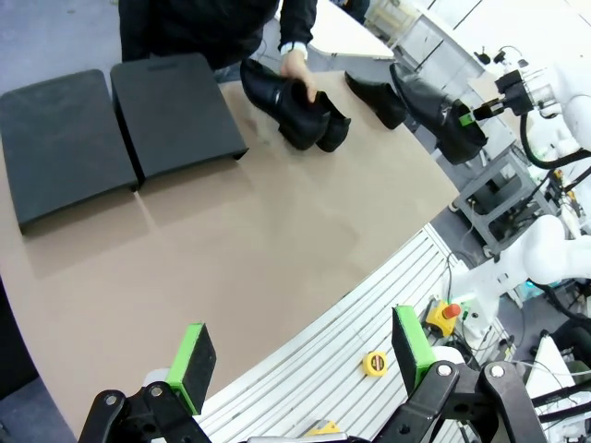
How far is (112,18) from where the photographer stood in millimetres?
2076

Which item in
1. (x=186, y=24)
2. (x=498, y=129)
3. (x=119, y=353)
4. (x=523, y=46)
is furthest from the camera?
(x=498, y=129)

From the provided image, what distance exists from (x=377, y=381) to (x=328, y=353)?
0.494 ft

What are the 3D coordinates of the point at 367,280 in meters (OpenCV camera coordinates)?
(0.185, 0.143, 0.868)

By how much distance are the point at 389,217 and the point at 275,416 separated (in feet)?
1.76

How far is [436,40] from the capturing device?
3.28 metres

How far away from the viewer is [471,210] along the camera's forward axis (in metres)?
2.52

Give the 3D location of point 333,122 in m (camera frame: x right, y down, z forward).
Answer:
(0.084, -0.245, 0.760)

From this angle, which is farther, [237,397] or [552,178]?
[552,178]

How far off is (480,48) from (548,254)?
3456mm

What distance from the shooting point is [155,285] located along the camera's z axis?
1.618 feet

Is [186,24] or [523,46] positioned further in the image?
[523,46]

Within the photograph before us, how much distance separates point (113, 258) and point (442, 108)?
2.307 ft

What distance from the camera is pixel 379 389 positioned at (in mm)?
722

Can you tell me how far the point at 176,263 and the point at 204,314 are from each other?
0.316 feet

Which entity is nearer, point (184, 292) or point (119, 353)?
point (119, 353)

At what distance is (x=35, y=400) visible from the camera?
853mm

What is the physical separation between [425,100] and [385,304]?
52.3 cm

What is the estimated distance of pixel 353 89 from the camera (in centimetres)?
107.0

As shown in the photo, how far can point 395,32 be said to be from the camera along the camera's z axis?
348.7 centimetres

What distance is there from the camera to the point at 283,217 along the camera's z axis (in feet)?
2.21

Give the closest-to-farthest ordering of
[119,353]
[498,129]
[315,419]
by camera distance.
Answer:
1. [119,353]
2. [315,419]
3. [498,129]

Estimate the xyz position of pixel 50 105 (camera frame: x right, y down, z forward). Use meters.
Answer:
(-0.421, -0.205, 0.430)
